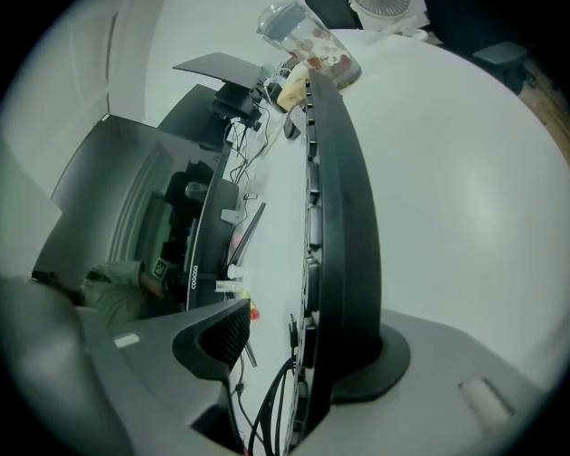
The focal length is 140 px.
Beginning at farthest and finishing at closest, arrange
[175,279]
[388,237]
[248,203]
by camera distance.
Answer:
[248,203]
[175,279]
[388,237]

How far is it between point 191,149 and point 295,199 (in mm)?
295

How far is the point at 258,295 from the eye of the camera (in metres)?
0.24

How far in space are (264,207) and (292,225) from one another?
0.11m

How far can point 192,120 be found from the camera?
21.84 inches

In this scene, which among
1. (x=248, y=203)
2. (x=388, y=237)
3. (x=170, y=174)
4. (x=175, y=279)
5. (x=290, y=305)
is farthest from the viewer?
(x=248, y=203)

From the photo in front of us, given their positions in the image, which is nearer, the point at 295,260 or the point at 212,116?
the point at 295,260

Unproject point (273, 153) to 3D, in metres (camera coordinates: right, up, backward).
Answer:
(-0.030, 0.195, -0.331)

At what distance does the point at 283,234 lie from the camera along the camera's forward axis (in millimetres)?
223

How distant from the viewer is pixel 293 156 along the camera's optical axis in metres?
0.25

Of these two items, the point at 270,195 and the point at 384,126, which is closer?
the point at 384,126

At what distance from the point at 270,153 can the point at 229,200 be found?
19.2cm

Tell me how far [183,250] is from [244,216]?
18.0cm

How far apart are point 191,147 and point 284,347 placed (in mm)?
458

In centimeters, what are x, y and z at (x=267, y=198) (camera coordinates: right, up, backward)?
(-3.9, 6.5, -29.7)

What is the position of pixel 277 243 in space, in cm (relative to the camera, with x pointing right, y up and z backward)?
(-1.3, -2.7, -23.2)

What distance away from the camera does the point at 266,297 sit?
0.22m

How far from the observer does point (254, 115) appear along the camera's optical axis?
48.3 centimetres

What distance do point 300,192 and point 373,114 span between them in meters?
0.15

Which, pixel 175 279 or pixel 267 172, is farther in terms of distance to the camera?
pixel 267 172

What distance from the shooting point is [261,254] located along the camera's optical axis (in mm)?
265

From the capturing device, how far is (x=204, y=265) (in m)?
0.30

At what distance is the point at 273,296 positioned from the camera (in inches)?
8.21
